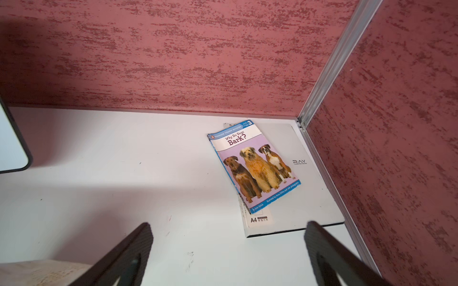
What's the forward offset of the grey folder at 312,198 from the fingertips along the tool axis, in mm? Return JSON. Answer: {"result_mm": 231}
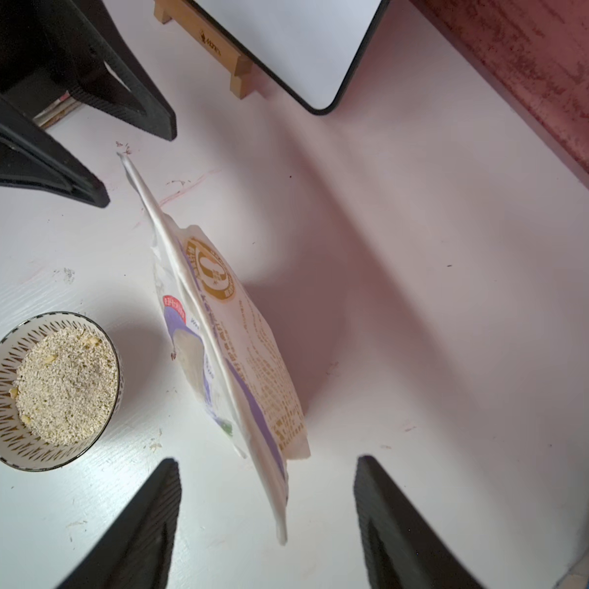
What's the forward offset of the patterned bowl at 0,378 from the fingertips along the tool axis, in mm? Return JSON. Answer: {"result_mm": 151}
